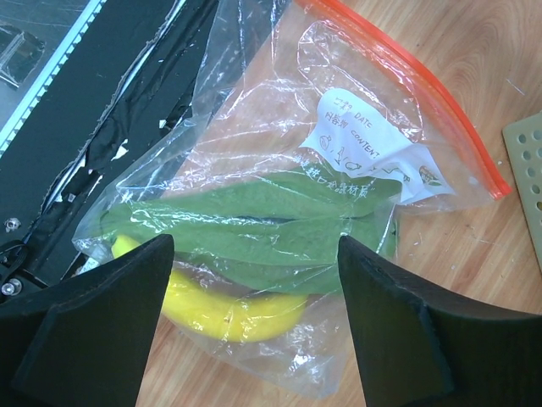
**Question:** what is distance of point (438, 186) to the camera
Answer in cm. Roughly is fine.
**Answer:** 23 centimetres.

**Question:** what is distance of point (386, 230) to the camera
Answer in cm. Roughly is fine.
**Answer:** 24 centimetres.

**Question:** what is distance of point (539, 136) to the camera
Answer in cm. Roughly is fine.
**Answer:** 26 centimetres.

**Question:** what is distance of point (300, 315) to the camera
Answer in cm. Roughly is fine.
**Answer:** 26 centimetres.

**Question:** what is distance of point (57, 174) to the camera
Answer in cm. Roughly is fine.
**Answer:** 27 centimetres.

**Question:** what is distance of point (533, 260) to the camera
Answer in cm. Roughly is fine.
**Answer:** 30 centimetres.

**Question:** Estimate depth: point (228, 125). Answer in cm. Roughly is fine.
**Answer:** 28 centimetres.

